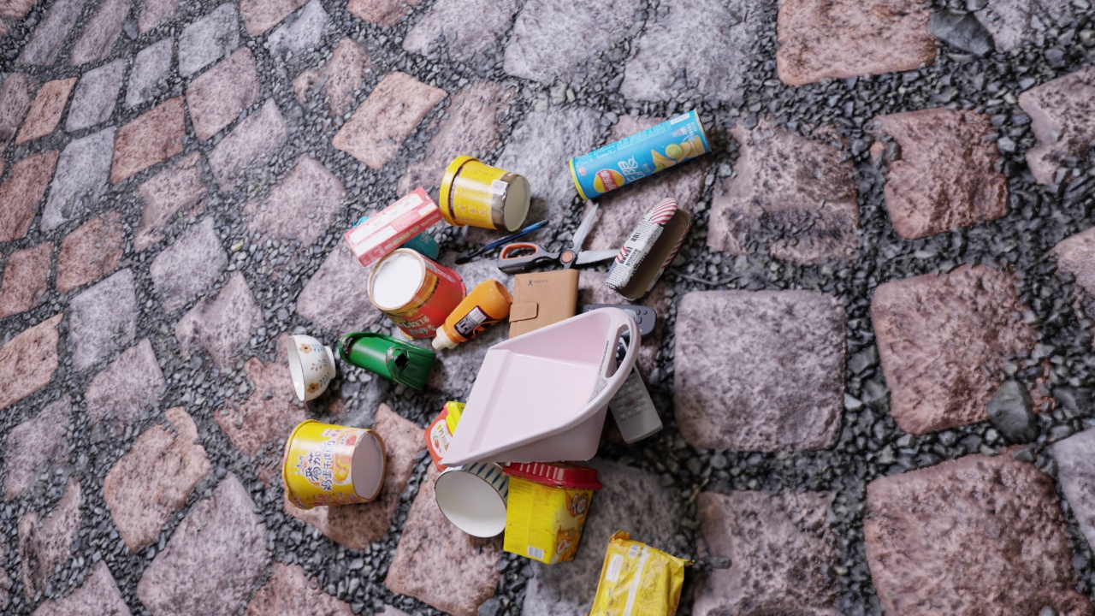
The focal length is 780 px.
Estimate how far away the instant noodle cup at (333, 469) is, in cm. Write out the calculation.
Opposite edges: (282, 462), (385, 462)
Real size ≈ 15.8 cm
Size in the image = 385 − 282 = 103 px
Depth = focal length × real size ÷ size in the image = 780 × 15.8 ÷ 103 = 119.7 cm
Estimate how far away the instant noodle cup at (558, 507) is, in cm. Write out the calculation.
Opposite edges: (551, 462), (551, 564)
Real size ≈ 13.6 cm
Size in the image = 564 − 462 = 102 px
Depth = focal length × real size ÷ size in the image = 780 × 13.6 ÷ 102 = 104.0 cm
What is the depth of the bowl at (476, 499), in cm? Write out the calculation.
Opposite edges: (481, 462), (481, 537)
Real size ≈ 10.6 cm
Size in the image = 537 − 462 = 75 px
Depth = focal length × real size ÷ size in the image = 780 × 10.6 ÷ 75 = 110.2 cm
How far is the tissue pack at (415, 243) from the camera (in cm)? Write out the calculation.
Opposite edges: (359, 218), (439, 250)
Real size ≈ 14.8 cm
Size in the image = √((439 − 359)² + (250 − 218)²) = 86 px
Depth = focal length × real size ÷ size in the image = 780 × 14.8 ÷ 86 = 134.2 cm
